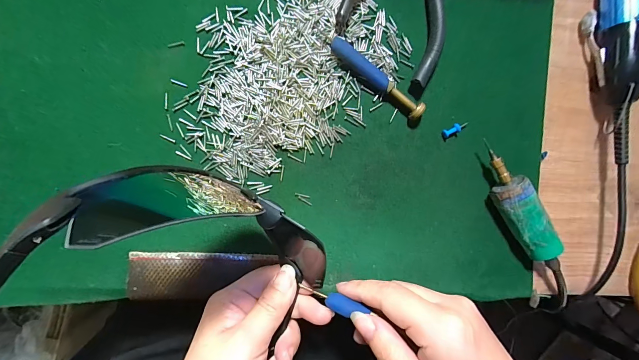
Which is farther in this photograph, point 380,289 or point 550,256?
point 550,256

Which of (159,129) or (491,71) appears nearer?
(159,129)

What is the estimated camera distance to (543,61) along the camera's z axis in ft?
0.87

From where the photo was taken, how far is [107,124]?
22.5 centimetres

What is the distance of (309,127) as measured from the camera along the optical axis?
0.24m

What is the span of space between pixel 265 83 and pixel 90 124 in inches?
5.04

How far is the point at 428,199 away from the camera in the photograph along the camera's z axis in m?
0.26

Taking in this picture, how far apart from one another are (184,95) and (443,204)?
8.64 inches

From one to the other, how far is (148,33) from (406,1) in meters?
0.20

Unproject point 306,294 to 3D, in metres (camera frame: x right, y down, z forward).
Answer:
(-0.009, 0.080, 0.217)

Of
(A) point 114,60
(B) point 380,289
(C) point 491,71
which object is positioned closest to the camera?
(B) point 380,289

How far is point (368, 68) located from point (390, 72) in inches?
0.84

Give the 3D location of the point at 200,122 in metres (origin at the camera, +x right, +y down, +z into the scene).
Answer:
(-0.089, -0.043, 0.232)

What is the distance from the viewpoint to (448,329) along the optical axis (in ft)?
0.53

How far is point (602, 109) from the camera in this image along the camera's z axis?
264 mm

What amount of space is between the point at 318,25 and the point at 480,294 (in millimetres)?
254

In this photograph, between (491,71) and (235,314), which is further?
(491,71)

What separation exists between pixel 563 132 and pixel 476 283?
15.0 centimetres

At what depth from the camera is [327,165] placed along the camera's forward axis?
0.803 feet

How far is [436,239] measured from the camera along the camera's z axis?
25.7 cm

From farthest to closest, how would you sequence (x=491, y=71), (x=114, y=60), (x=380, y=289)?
(x=491, y=71) → (x=114, y=60) → (x=380, y=289)

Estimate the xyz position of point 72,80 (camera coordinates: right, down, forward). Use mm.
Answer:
(-175, -70, 221)

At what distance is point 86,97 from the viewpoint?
0.22 metres
